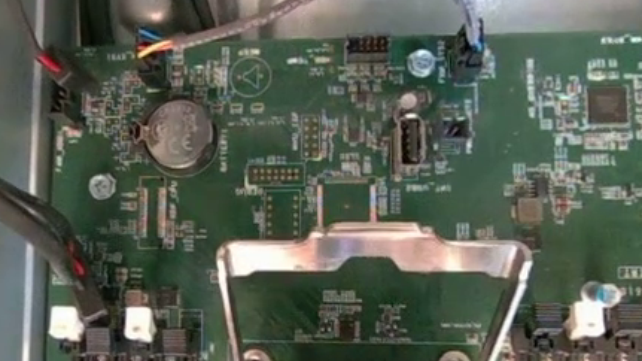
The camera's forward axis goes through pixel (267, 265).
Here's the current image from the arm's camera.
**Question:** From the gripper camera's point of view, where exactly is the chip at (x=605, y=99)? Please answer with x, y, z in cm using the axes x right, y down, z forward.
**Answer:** (9.6, -4.7, 16.7)

